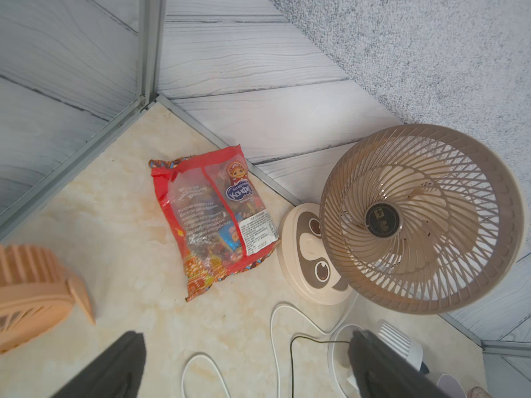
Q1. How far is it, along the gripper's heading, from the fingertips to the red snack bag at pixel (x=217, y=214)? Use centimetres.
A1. 26.6 centimetres

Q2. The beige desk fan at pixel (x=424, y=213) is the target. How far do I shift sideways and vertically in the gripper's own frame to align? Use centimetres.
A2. right by 24.0 centimetres, then down by 5.1 centimetres

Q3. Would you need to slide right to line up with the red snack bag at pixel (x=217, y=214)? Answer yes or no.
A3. no

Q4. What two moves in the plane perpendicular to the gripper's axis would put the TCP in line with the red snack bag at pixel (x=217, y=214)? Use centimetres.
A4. left by 3.2 centimetres, then down by 10.0 centimetres

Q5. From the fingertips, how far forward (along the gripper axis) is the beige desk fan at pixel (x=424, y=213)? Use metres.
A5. 0.185 metres

